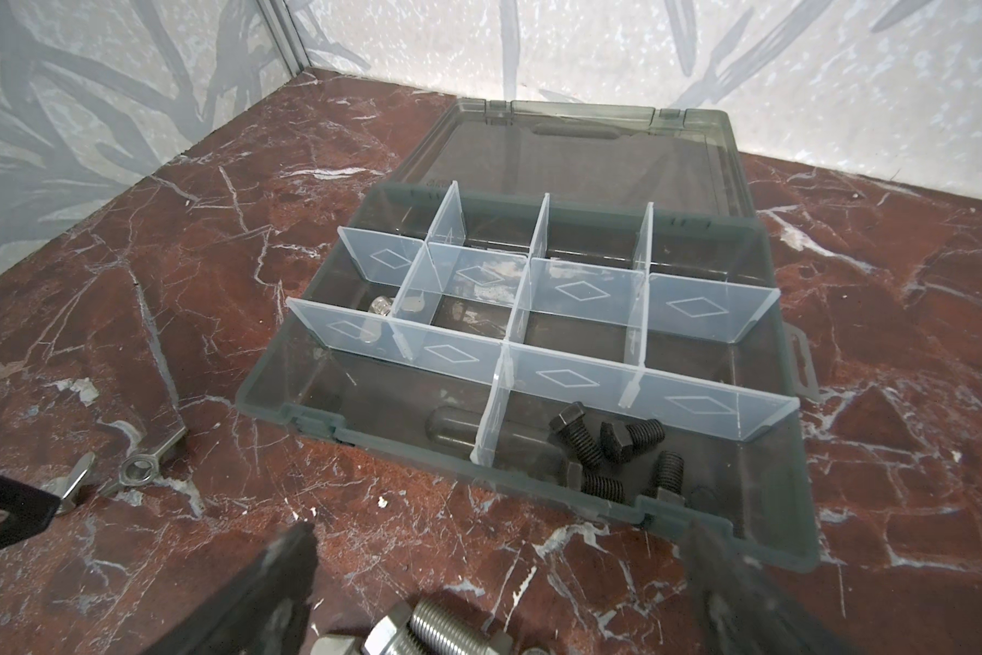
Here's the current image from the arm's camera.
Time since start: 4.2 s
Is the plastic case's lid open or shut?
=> It's open.
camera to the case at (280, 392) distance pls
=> 24.2 centimetres
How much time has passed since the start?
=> 4.2 seconds have passed since the start.
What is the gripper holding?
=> The gripper doesn't appear to be holding anything.
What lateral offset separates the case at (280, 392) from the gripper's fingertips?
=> Left 13.7 centimetres
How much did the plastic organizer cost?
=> Can't tell from the photo.
